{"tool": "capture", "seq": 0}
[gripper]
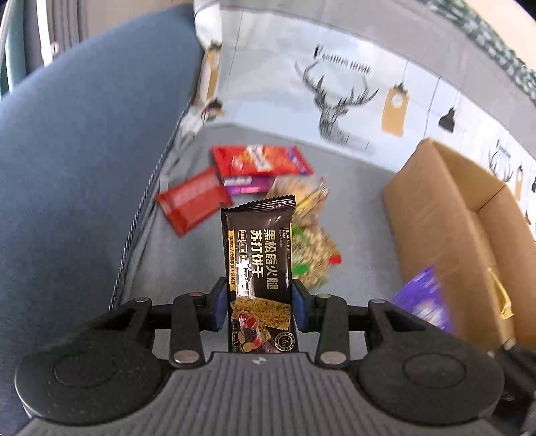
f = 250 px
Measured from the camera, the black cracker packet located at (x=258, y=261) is 14.5 centimetres away.
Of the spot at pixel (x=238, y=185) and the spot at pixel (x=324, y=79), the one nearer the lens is the spot at pixel (x=238, y=185).
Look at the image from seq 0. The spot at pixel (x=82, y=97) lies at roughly 13.8 centimetres from the camera.
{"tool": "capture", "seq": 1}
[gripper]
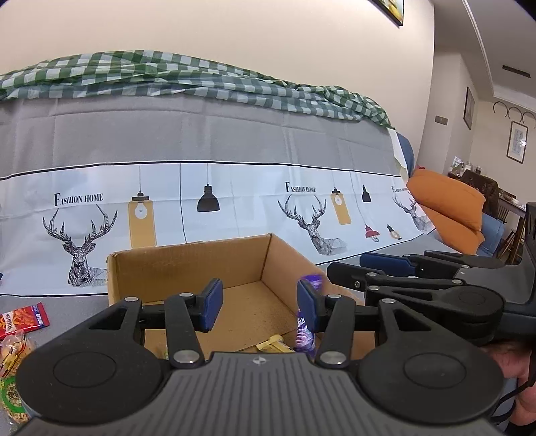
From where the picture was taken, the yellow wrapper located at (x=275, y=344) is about 31.8 centimetres away.
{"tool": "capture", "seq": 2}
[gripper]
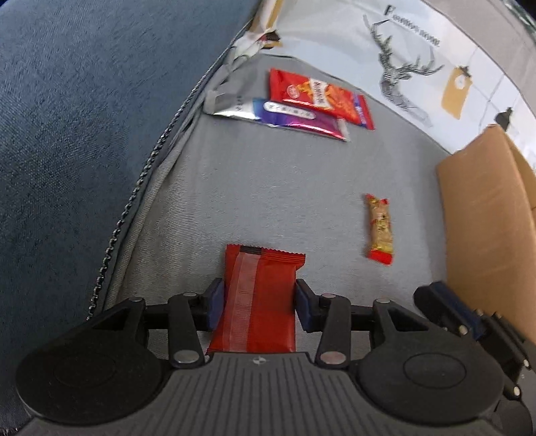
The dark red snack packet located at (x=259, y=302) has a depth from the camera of 13.7 centimetres.
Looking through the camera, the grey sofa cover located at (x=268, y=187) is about 21.2 centimetres away.
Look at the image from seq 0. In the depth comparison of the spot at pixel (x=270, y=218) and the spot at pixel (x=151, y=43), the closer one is the spot at pixel (x=270, y=218).
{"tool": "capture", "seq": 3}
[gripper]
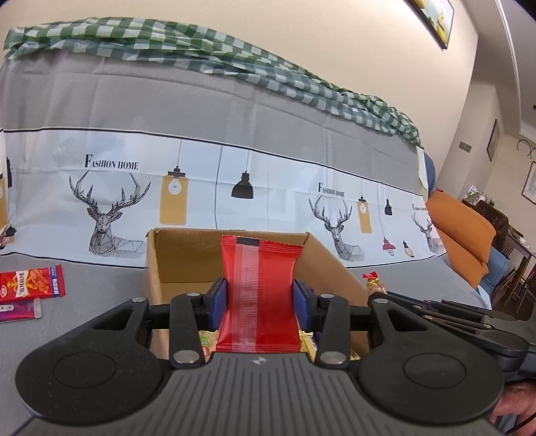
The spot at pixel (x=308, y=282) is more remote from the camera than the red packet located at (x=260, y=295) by 29.7 centimetres.
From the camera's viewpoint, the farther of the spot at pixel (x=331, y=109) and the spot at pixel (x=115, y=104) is the spot at pixel (x=331, y=109).
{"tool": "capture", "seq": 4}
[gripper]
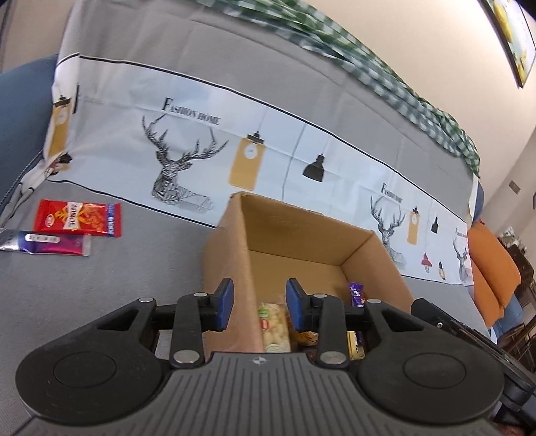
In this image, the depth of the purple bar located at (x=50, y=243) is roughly 24.2 centimetres.
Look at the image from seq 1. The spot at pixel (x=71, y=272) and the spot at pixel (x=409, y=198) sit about 128.1 centimetres from each other.
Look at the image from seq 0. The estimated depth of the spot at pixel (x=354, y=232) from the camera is 32.3 centimetres.
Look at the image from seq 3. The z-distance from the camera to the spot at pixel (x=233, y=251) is 15.1 centimetres.
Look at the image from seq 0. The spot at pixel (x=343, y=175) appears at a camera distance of 38.4 centimetres.
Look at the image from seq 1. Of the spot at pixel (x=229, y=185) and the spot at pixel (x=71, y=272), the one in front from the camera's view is the spot at pixel (x=71, y=272).
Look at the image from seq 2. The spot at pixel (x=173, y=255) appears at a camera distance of 16.8 centimetres.
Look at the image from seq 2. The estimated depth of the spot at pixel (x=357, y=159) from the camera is 25.5 centimetres.
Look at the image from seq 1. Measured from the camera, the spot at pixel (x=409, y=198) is 102.9 centimetres away.
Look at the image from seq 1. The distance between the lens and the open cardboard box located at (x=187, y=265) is 37.4 centimetres.
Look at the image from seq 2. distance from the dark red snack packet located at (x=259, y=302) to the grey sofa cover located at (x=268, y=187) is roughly 10.7 centimetres
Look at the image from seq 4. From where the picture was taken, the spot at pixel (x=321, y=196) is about 60.8 centimetres away.
